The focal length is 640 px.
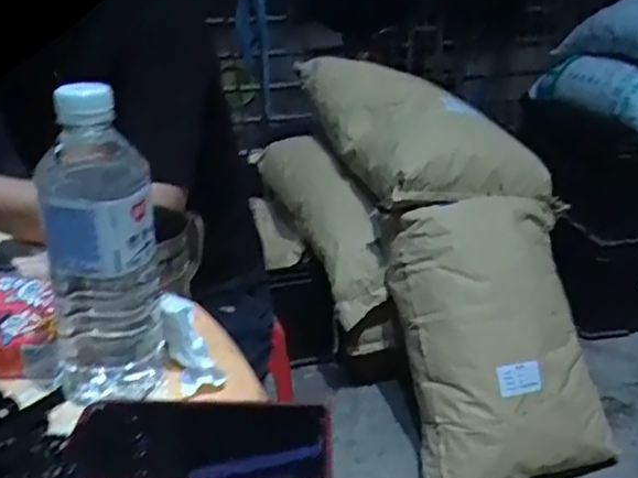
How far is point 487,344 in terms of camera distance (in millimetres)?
1558

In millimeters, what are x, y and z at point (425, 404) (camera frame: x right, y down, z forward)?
(240, 373, 1442)

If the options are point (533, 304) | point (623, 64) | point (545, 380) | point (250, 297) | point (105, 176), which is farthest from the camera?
point (623, 64)

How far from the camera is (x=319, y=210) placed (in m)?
1.63

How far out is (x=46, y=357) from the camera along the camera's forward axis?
17.82 inches

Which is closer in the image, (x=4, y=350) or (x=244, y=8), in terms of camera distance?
(x=4, y=350)

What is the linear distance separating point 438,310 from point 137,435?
1.05 meters

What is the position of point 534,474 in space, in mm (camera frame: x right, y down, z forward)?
(474, 516, 1405)

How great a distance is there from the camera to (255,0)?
2522mm

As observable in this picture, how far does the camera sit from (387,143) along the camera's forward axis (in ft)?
4.83

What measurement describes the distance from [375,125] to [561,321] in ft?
2.21

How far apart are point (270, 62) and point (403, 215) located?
1613mm

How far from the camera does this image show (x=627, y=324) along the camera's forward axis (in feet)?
7.22

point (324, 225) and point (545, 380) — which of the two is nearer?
point (545, 380)

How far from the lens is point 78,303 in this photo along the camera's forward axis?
0.43m

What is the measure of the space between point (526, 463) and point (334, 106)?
39.03 inches

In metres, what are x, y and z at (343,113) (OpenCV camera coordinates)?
(0.065, -0.334, 1.715)

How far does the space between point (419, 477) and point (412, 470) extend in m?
0.02

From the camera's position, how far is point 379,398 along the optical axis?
1712 mm

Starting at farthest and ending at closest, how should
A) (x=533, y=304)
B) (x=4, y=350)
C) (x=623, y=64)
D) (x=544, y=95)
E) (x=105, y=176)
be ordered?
(x=544, y=95), (x=623, y=64), (x=533, y=304), (x=4, y=350), (x=105, y=176)

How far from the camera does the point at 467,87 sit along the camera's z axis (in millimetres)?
2824

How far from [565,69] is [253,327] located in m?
1.55

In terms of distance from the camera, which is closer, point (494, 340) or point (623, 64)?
point (494, 340)
